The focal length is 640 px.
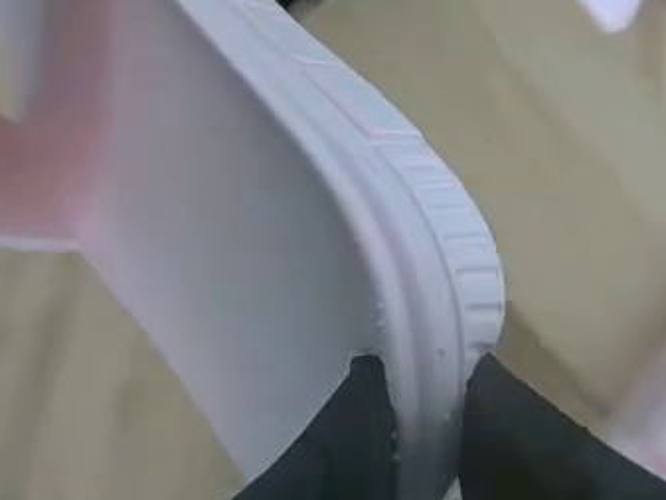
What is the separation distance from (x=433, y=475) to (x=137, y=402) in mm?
376

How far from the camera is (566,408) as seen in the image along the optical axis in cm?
36.9

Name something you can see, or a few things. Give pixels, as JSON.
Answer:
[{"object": "strap", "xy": [6, 178]}]

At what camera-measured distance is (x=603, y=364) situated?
366mm

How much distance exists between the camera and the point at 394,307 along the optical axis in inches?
3.43

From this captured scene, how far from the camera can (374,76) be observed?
0.378 meters

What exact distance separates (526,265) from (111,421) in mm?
282

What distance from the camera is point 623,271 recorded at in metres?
0.387

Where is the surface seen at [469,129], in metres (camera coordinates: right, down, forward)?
(0.083, -0.073, 0.385)

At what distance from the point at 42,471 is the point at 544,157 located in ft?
1.211

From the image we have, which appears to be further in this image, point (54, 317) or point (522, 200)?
point (54, 317)

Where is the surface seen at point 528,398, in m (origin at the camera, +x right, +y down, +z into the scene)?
(0.026, 0.020, 0.085)

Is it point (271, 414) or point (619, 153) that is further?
point (619, 153)

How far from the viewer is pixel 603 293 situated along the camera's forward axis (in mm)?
379

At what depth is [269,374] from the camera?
129mm

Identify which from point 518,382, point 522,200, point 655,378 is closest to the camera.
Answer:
point 518,382

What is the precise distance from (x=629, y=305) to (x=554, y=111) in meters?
0.131

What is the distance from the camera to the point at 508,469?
0.235ft
